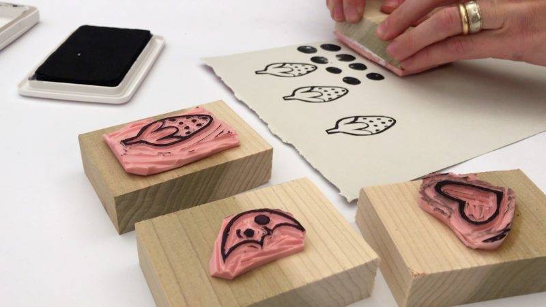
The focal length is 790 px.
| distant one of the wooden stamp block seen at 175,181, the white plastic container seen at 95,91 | The white plastic container |
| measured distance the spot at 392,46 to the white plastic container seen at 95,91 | 18.7 cm |
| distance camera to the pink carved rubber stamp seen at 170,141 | 38.7 cm |
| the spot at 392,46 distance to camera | 50.5 cm |
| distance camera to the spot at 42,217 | 37.4 cm |
